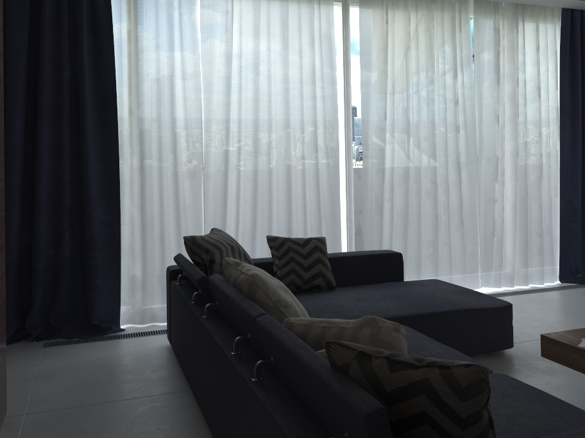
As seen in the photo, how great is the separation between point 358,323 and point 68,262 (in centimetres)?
272

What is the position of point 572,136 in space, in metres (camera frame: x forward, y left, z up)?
(5.25, -2.61, 0.77)

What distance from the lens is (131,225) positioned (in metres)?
4.09

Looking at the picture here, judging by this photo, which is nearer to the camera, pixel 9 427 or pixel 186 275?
pixel 9 427

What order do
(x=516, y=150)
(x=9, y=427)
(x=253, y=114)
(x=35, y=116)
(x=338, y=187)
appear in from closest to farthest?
1. (x=9, y=427)
2. (x=35, y=116)
3. (x=253, y=114)
4. (x=338, y=187)
5. (x=516, y=150)

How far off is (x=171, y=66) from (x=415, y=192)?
2232 mm

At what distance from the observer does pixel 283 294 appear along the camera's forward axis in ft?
7.61

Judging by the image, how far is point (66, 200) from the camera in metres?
3.81

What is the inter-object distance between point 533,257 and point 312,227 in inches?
85.5

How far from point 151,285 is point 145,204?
590 mm

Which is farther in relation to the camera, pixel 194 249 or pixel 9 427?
pixel 194 249

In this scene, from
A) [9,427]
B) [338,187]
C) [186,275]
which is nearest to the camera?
[9,427]

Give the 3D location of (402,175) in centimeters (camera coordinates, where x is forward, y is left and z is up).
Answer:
(469, -91, 36)

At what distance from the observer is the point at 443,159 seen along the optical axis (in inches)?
190

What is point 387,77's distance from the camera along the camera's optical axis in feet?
14.8

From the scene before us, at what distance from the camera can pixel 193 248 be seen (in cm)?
312

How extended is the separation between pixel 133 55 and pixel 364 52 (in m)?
1.82

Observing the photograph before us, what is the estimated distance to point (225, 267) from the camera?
8.52 ft

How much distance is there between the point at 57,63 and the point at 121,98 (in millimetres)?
475

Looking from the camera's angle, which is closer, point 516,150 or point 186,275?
point 186,275

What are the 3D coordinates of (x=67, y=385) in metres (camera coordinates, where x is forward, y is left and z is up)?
(3.03, 1.17, -0.86)

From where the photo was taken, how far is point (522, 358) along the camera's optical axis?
10.9 feet

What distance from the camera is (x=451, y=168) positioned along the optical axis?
16.0 ft
